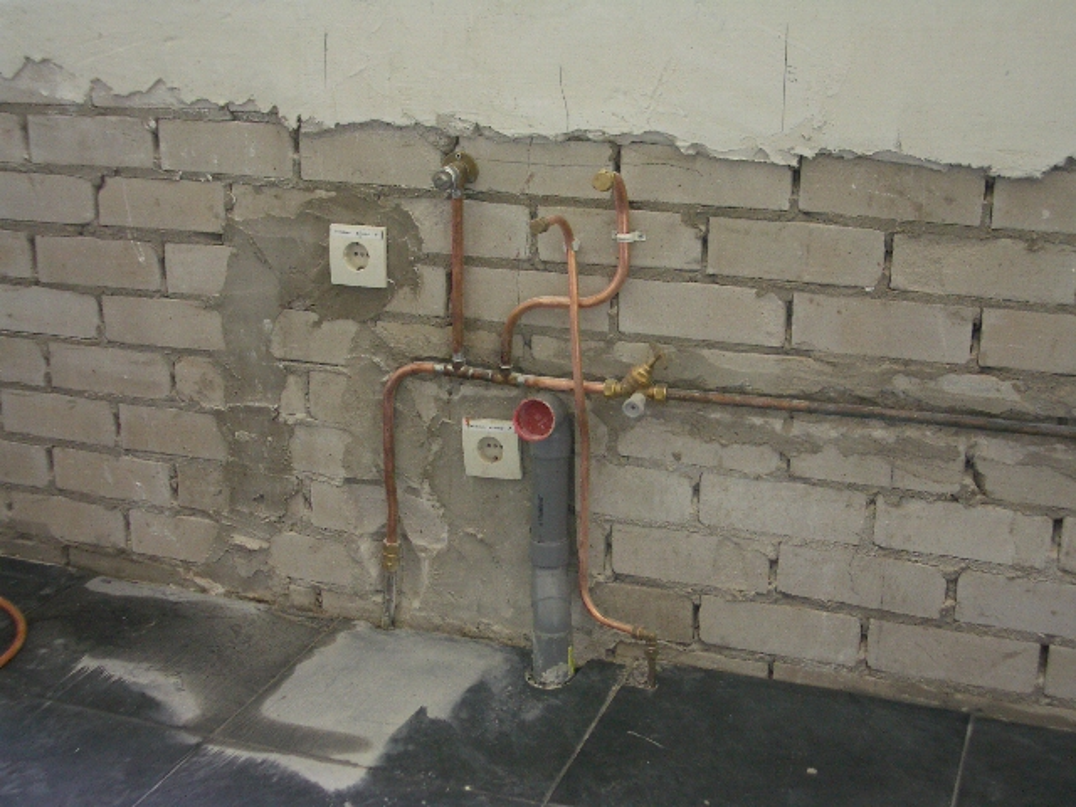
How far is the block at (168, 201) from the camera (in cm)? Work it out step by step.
Edges: (98, 201), (224, 208)
Physical size ≈ 18.1 cm
Apparent size = √((224 − 98)² + (208 − 201)²) = 126 px
Focal length ≈ 1520 px
Depth = focal length × physical size ÷ apparent size = 1520 × 18.1 ÷ 126 = 218.3 cm
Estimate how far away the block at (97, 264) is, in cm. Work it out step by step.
Edges: (36, 258), (159, 266)
Physical size ≈ 18.2 cm
Apparent size = √((159 − 36)² + (266 − 258)²) = 123 px
Depth = focal length × physical size ÷ apparent size = 1520 × 18.2 ÷ 123 = 224.9 cm
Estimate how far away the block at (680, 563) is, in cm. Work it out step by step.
Edges: (611, 545), (768, 567)
Physical size ≈ 21.4 cm
Apparent size = √((768 − 611)² + (567 − 545)²) = 159 px
Depth = focal length × physical size ÷ apparent size = 1520 × 21.4 ÷ 159 = 204.6 cm
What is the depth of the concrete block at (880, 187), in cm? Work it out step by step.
Edges: (799, 182), (984, 199)
Physical size ≈ 22.2 cm
Apparent size = √((984 − 799)² + (199 − 182)²) = 186 px
Depth = focal length × physical size ÷ apparent size = 1520 × 22.2 ÷ 186 = 181.4 cm
